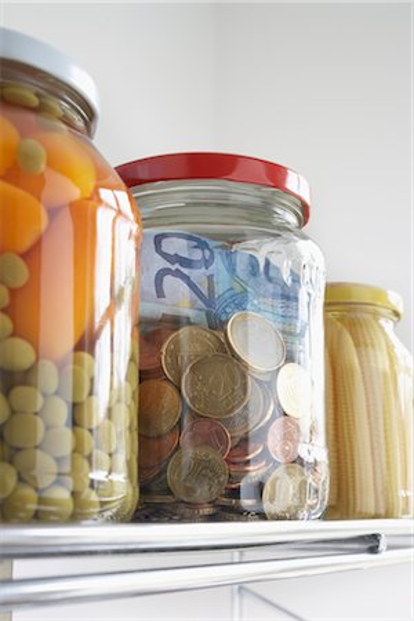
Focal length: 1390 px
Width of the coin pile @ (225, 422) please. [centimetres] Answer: 6.7
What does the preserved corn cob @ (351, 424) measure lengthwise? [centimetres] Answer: 9.1
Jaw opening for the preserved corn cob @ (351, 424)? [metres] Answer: 0.017
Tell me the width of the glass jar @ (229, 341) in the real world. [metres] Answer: 0.069
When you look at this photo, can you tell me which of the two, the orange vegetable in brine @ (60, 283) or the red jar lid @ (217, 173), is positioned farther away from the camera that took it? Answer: red jar lid
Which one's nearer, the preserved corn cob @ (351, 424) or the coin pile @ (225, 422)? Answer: coin pile
